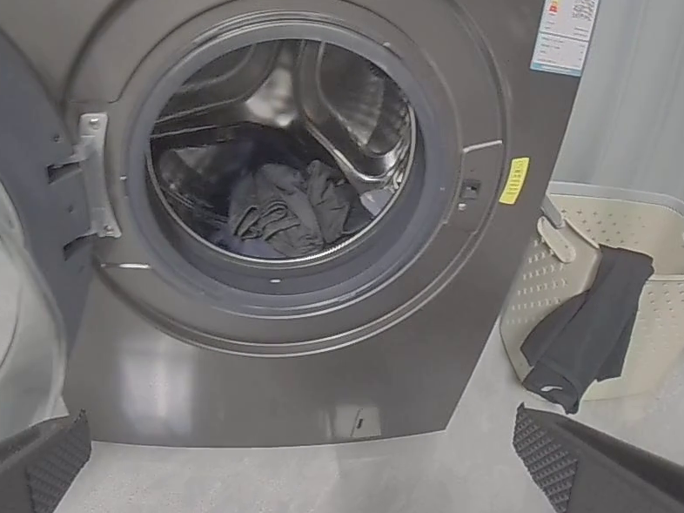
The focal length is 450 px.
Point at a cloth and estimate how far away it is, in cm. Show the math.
Pixel: (285, 213)
Opposite edges: (229, 209), (356, 209)
Span in pixels = 356 - 229 = 127 px
Actual span ~ 17.9 cm
Depth = focal length * actual span / span in pixels = 450 * 17.9 / 127 = 63.4 cm
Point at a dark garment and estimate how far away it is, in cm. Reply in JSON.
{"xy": [580, 347], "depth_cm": 61.3}
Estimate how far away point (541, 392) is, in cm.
65.2
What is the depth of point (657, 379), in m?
0.732
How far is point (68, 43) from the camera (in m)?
0.355
